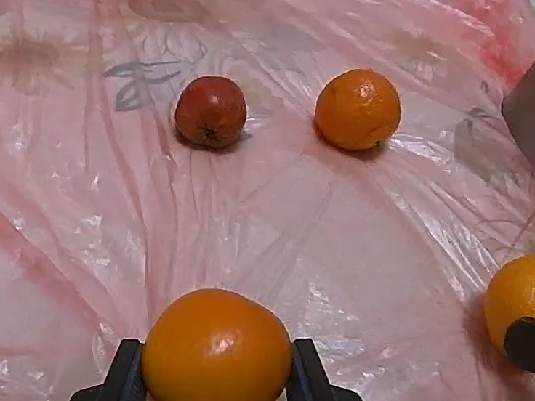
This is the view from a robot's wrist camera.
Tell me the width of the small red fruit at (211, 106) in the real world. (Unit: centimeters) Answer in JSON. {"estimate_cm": 3.2}
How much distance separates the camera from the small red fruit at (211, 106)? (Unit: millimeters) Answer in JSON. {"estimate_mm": 190}
